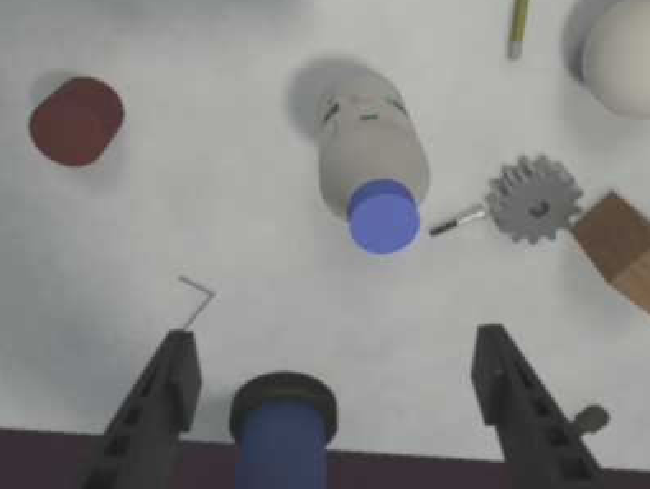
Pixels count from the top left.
**Question:** Find the depth of the block at pixel 644,262. Tell me briefly.
**Answer:** The depth is 331 millimetres.

**Question:** depth from camera for the bottle at pixel 371,162
Tell me briefly.
**Answer:** Depth: 244 millimetres.

**Question:** how much behind the cylinder at pixel 76,122 is the spot at pixel 547,214
Tell me briefly.
**Answer:** Depth difference is 60 millimetres.

**Question:** Which lies at the greater depth: the gear at pixel 529,190 or the hex key at pixel 201,305? Tell me briefly.
**Answer:** Looks like the hex key.

